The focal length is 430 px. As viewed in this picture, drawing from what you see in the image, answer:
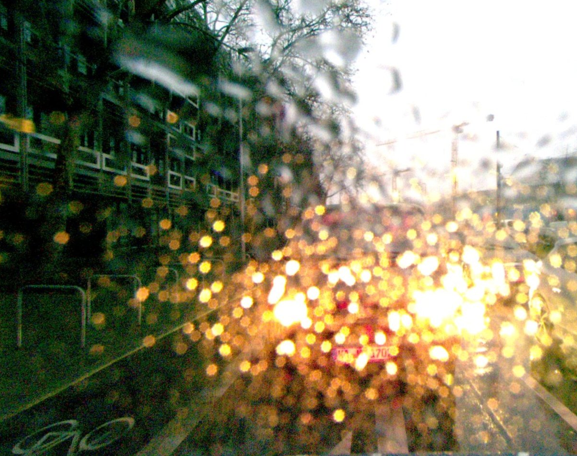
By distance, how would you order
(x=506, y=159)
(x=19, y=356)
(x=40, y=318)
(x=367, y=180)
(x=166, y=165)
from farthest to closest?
(x=367, y=180)
(x=506, y=159)
(x=166, y=165)
(x=40, y=318)
(x=19, y=356)

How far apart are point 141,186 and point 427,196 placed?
4824cm

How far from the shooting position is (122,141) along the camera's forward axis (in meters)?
28.0

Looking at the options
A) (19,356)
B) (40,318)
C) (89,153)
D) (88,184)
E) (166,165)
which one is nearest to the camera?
(19,356)

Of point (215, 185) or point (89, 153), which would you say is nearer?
point (89, 153)

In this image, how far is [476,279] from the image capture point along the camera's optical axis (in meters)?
9.23

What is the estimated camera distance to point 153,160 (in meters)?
32.1

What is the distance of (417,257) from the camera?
5.32 m

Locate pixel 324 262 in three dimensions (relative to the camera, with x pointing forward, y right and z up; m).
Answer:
(5.50, 0.52, -0.44)

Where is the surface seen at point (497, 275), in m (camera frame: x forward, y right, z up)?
(8.96, 4.74, -1.05)

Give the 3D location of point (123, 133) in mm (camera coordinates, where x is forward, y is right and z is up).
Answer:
(27786, -8981, 5414)

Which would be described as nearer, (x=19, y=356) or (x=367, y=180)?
(x=19, y=356)

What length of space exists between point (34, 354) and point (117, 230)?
21.1m

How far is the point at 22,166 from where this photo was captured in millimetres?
18518

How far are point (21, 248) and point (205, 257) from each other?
968 centimetres

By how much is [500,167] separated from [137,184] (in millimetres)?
27561

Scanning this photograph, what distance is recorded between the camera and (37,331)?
8.48 m

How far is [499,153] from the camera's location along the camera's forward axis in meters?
34.9

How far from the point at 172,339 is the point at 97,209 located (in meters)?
20.1

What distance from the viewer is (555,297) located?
4.52m

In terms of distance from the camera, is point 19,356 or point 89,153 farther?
point 89,153

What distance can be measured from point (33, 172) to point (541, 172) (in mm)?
76248

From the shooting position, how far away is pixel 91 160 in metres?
24.8
